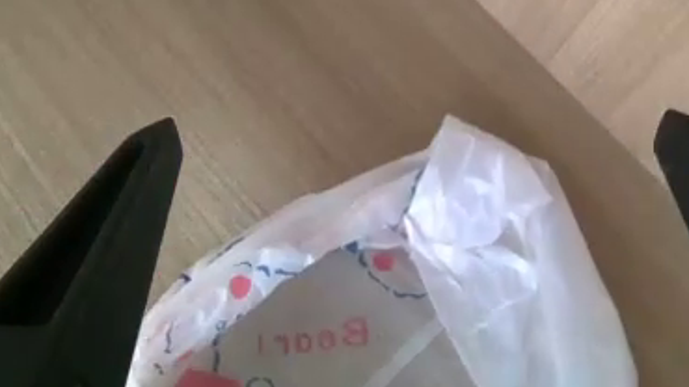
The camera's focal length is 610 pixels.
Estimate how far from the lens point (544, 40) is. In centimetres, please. 45.8
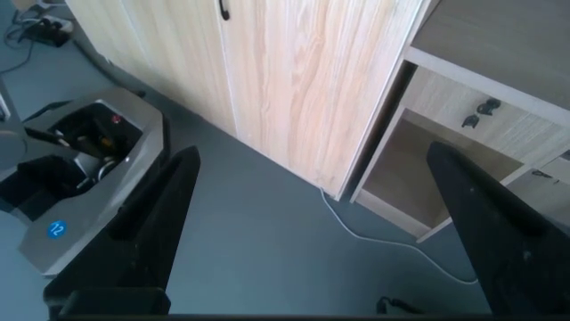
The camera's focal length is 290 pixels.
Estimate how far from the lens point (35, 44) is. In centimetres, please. 138.4
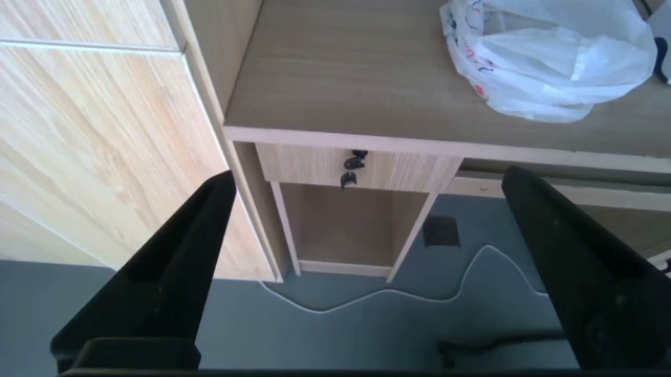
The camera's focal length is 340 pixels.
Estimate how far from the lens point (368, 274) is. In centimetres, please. 104.7
